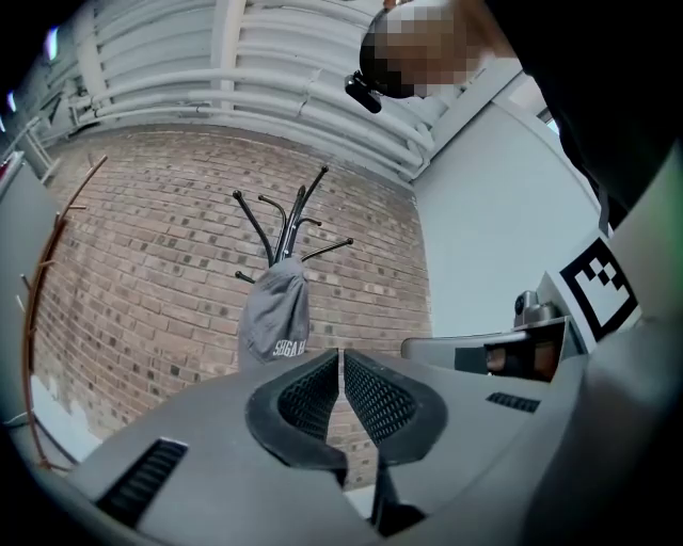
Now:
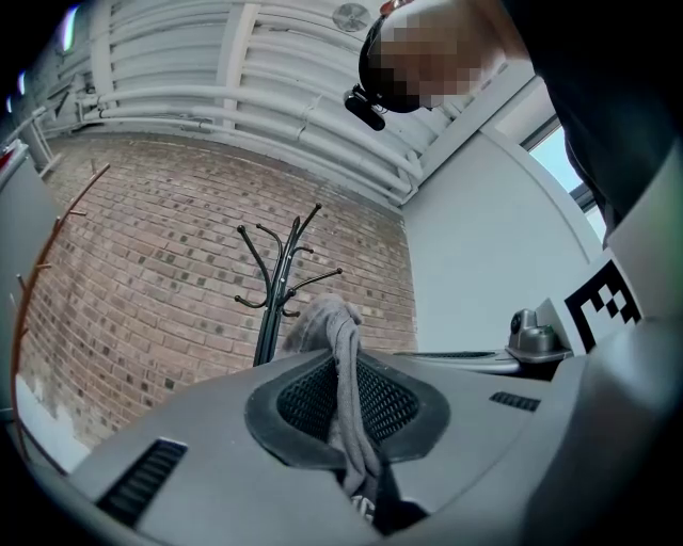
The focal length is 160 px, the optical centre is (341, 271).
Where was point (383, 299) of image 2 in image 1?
[395, 277]
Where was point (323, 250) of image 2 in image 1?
[331, 226]
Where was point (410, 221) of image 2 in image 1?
[422, 197]
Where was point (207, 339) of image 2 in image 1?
[211, 322]
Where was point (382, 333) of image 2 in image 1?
[395, 313]
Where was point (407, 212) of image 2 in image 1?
[418, 188]
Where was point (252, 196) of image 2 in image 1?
[254, 174]
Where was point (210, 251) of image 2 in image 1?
[213, 231]
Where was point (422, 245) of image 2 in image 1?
[435, 222]
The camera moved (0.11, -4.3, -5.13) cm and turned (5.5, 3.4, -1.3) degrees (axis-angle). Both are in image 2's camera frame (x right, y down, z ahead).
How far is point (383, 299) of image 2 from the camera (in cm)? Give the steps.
Same point in image 1: (395, 277)
Lens distortion: small
Without the rotation = (395, 277) rotated by (-5.5, -3.4, 1.3) degrees = (385, 293)
Disparity in y = 293 - 299 = -6 px, too small to triangulate
Estimated depth ≈ 102.9 cm
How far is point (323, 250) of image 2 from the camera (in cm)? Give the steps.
Same point in image 1: (331, 226)
Lens distortion: small
Without the rotation = (331, 226) rotated by (-5.5, -3.4, 1.3) degrees = (323, 242)
Disparity in y = 242 - 250 = -8 px, too small to triangulate
Estimated depth ≈ 97.4 cm
